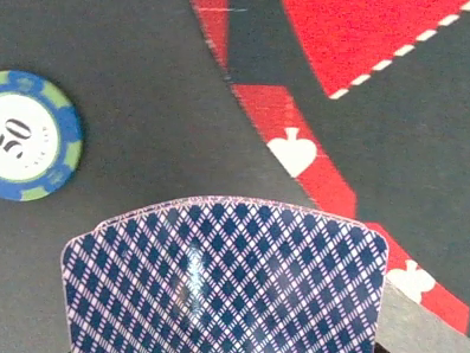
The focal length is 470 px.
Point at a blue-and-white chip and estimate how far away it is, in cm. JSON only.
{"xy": [15, 134], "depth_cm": 14.2}
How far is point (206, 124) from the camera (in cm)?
14.4
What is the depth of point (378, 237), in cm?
7.5
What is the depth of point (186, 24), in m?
0.138
